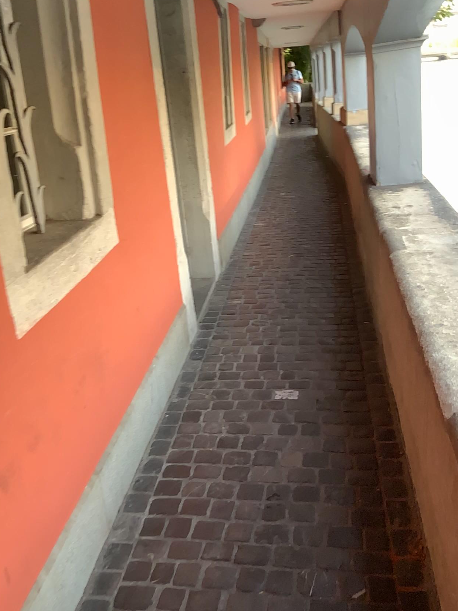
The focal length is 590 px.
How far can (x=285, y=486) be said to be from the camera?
2107 mm

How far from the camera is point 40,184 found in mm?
1965

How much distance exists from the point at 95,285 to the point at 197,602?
1039 millimetres

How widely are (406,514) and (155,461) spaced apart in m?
0.96

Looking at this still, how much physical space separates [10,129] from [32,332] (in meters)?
0.71

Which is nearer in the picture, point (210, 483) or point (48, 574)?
point (48, 574)

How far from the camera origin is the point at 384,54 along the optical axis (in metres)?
3.57

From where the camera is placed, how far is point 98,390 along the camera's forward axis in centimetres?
199

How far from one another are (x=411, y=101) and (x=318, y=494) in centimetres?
266

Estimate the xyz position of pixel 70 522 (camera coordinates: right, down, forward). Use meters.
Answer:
(-0.45, 0.62, 1.70)

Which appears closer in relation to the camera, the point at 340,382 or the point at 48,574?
the point at 48,574

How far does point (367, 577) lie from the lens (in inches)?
67.1

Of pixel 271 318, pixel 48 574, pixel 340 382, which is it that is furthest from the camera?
pixel 271 318

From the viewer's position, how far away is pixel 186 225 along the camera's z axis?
361cm

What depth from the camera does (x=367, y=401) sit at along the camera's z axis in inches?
102

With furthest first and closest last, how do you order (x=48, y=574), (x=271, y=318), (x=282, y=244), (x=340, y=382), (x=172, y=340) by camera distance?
(x=282, y=244), (x=271, y=318), (x=172, y=340), (x=340, y=382), (x=48, y=574)

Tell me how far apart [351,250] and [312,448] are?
1.97 meters

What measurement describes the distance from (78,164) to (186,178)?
5.51 feet

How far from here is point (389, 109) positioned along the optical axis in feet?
12.0

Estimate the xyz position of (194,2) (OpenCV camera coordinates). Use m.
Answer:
(-0.23, -2.04, 3.89)

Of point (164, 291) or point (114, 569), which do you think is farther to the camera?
point (164, 291)

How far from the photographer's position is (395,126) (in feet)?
12.1

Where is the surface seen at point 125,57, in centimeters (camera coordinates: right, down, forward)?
(-41, -99, 232)
